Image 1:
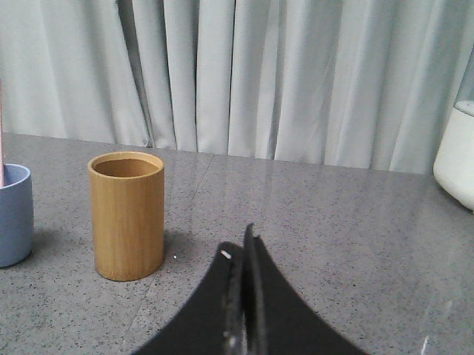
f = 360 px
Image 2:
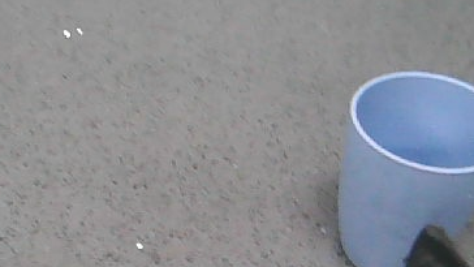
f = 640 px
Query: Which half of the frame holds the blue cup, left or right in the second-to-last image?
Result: Left
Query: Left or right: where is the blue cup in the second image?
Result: Right
